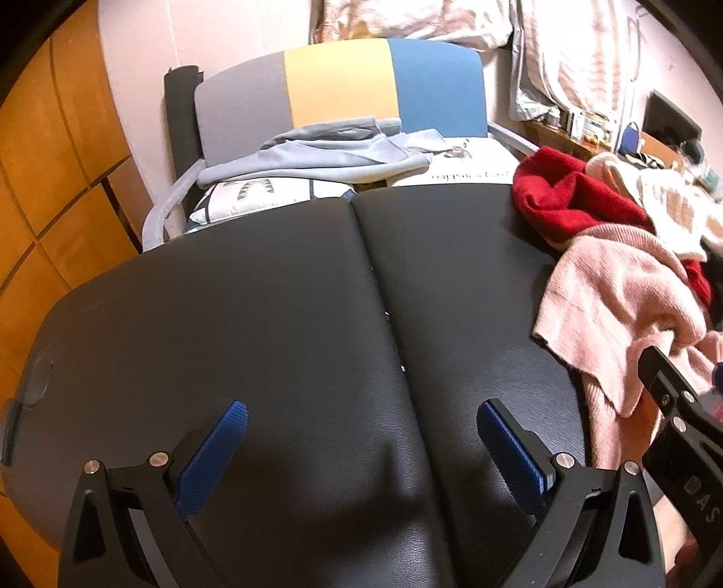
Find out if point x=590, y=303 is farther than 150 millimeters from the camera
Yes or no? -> Yes.
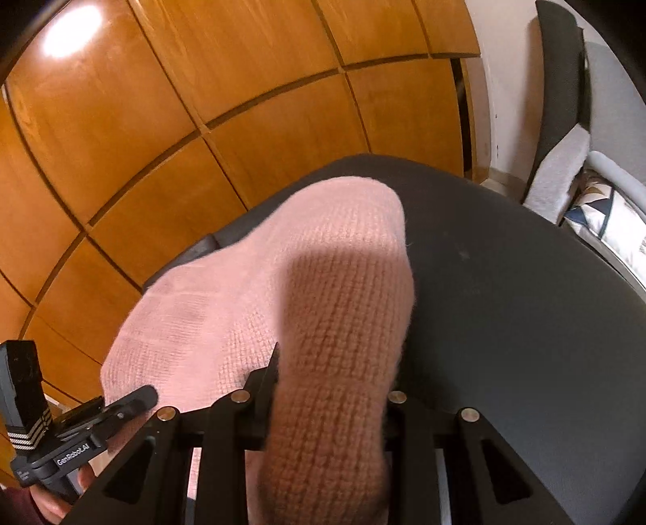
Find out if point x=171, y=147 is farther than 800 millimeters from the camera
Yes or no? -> No.
